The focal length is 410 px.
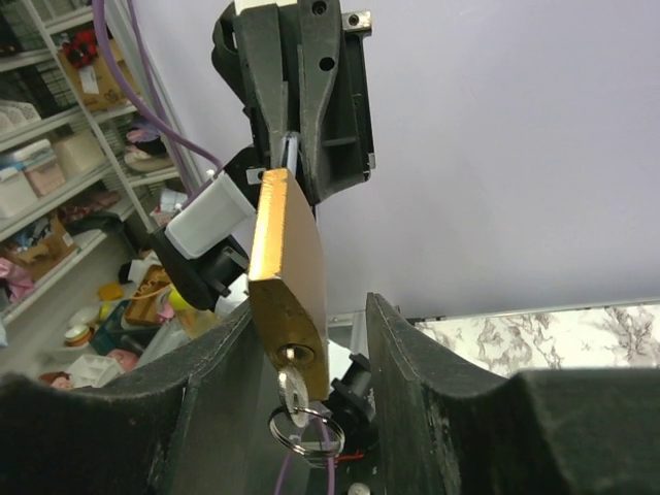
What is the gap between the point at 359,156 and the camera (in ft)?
0.745

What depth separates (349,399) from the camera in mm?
516

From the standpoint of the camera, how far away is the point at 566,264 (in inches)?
28.62

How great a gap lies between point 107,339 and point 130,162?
965mm

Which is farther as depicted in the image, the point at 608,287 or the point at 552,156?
the point at 608,287

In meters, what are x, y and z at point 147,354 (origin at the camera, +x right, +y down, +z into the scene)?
(-0.425, 0.240, 0.926)

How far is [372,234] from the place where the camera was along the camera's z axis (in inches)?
29.61

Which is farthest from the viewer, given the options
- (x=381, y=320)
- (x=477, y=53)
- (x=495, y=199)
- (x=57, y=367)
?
(x=57, y=367)

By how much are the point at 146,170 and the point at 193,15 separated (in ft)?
6.107

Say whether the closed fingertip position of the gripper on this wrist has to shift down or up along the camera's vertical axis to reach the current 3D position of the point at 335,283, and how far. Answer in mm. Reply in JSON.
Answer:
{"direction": "down", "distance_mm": 48}

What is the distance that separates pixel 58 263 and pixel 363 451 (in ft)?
6.546

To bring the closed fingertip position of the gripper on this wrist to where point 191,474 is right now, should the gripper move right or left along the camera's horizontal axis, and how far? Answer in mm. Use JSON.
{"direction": "left", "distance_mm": 18}

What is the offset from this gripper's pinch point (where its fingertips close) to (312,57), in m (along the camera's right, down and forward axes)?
(-0.004, -0.117, 0.055)

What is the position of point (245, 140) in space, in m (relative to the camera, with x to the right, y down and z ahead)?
(-0.146, -0.183, 0.681)

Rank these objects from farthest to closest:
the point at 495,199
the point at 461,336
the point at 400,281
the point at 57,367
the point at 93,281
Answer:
the point at 93,281 → the point at 57,367 → the point at 400,281 → the point at 461,336 → the point at 495,199

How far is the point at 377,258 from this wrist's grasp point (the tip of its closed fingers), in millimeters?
639

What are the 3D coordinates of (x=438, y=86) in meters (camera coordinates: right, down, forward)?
(0.157, -0.242, 0.596)

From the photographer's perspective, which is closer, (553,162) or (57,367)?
(553,162)

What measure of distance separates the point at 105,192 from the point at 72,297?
0.674 metres

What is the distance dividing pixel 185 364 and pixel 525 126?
0.652m

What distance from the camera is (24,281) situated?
1.806m

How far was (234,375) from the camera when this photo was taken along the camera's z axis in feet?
0.299

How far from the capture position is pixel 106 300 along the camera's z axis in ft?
8.106

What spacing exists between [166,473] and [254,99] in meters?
0.193

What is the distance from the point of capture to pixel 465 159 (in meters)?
0.650

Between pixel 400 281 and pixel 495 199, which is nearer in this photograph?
pixel 495 199

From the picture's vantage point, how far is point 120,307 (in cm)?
228.5
